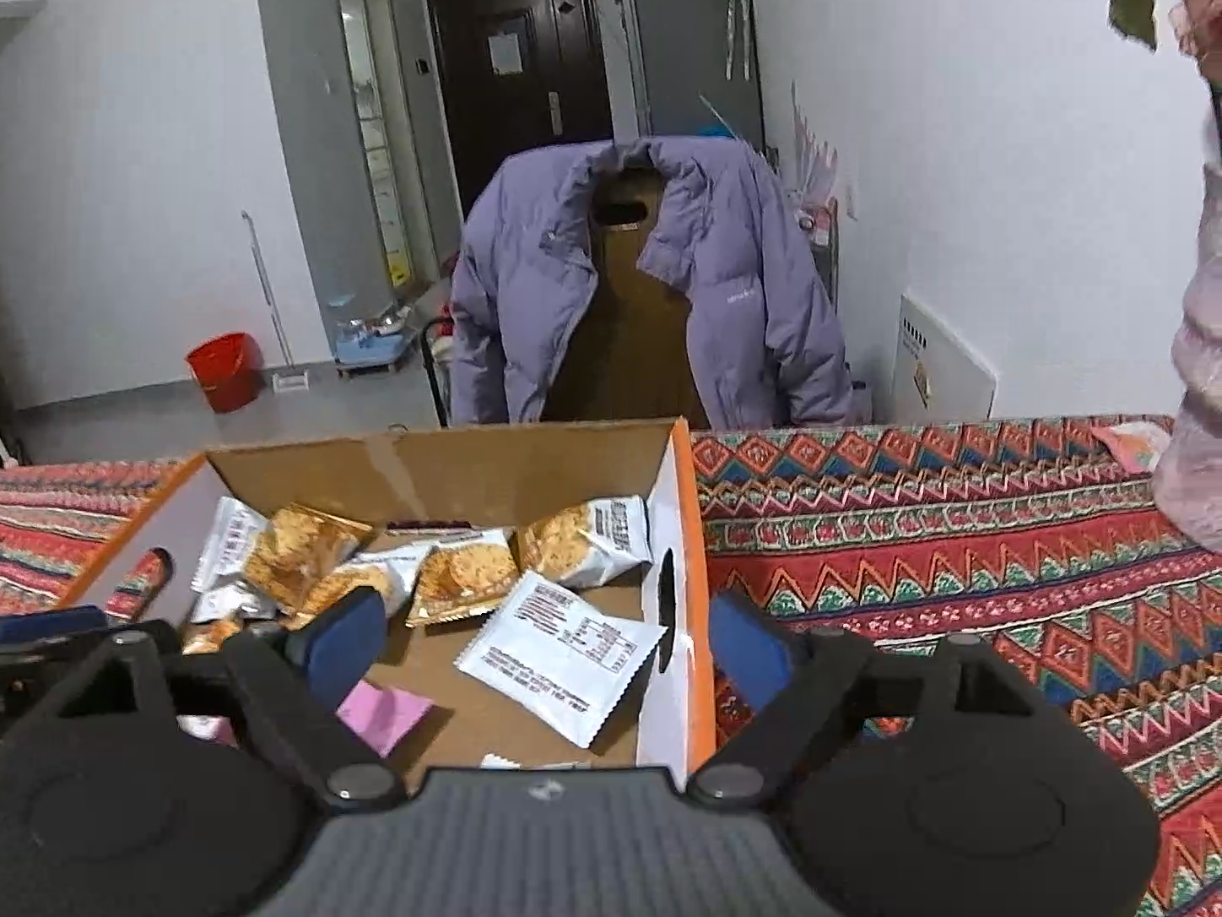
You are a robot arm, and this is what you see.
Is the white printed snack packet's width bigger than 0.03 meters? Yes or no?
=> Yes.
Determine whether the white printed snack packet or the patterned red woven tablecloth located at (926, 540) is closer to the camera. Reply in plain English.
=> The closer one is the white printed snack packet.
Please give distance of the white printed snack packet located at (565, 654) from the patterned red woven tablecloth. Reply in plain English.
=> Roughly 0.219 meters in a straight line.
